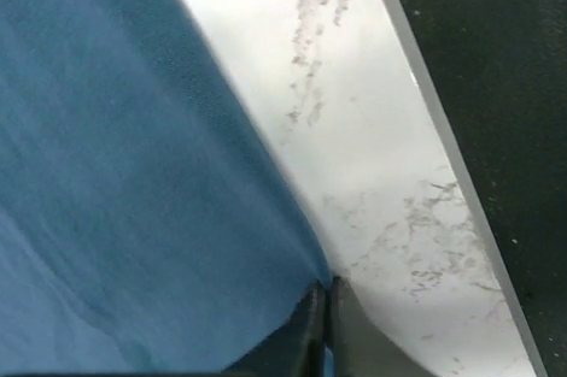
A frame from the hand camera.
How should I move, left or right, to get my gripper in line with the blue fabric at (127, 233)?
left
What's the approach-axis offset to the blue fabric at (127, 233) from the fingertips? No need to be exact.
2 cm
